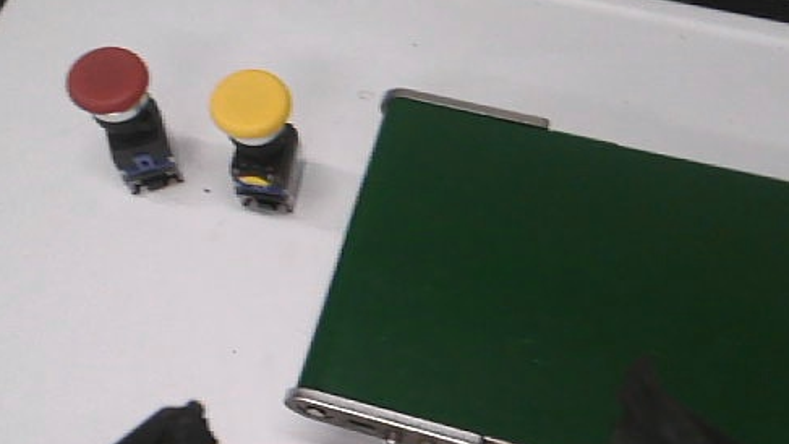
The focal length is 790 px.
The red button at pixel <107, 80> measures 37 mm across.
